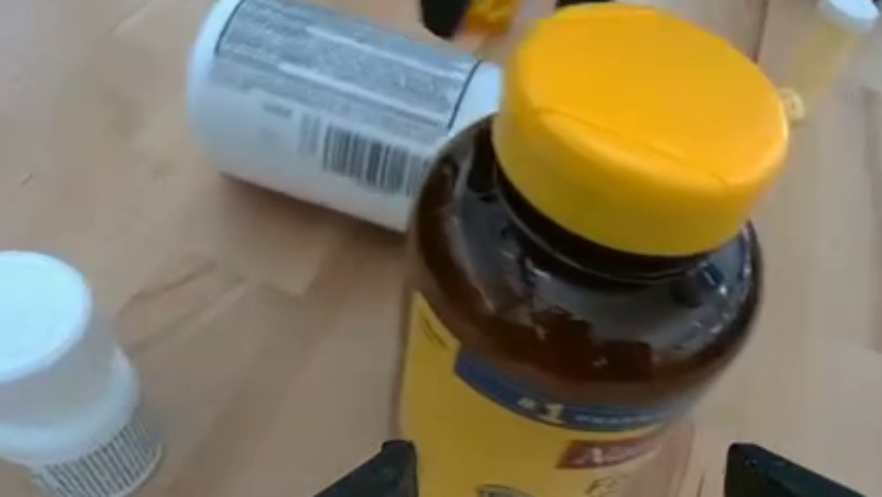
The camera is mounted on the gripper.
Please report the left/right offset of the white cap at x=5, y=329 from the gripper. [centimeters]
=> Left by 11.4 centimeters.
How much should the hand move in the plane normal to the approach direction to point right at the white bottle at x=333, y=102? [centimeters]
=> Left by 6.7 centimeters, up by 5.3 centimeters.
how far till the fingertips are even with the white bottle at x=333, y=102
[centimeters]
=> 12.6 centimeters.
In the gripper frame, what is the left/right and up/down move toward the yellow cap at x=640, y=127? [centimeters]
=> Right by 0.7 centimeters, up by 5.1 centimeters.
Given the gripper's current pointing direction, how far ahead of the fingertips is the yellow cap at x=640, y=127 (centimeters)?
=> 1.0 centimeters.
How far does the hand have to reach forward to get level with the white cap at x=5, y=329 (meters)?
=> 0.033 meters.
